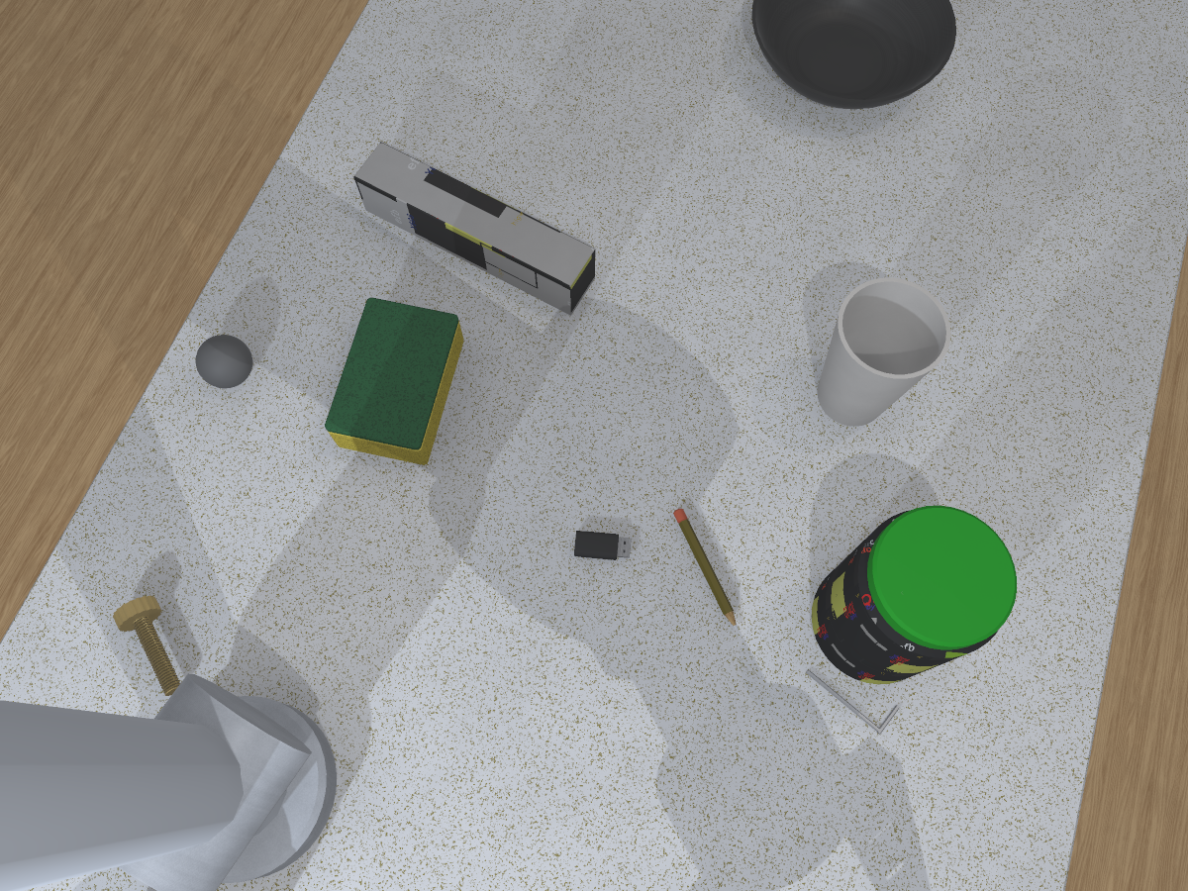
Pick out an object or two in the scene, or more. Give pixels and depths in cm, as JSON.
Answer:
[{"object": "pencil", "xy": [705, 565], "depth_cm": 69.4}, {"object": "box", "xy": [476, 228], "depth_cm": 74.2}]

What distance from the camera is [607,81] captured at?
847 millimetres

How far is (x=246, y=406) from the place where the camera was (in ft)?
2.433

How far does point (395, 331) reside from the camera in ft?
2.362

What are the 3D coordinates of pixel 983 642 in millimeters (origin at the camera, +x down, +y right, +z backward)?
(110, 218, -552)

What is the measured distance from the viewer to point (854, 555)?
0.590m

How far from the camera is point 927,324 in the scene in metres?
0.665

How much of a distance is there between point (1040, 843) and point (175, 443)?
25.99 inches

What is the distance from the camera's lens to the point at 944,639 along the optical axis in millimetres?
534

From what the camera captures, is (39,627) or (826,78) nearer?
(39,627)

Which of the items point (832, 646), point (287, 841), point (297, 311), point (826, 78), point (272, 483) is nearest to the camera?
point (287, 841)

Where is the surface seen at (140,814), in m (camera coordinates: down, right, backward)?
(0.147, -0.181, -0.393)

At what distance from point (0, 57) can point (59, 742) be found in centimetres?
207.1

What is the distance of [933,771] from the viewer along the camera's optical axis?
65.4 cm

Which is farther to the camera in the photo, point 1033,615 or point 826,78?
point 826,78

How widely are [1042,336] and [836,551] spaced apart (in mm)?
245

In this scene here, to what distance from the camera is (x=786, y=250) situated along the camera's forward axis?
79.0 centimetres

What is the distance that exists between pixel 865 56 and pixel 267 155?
1.338 metres
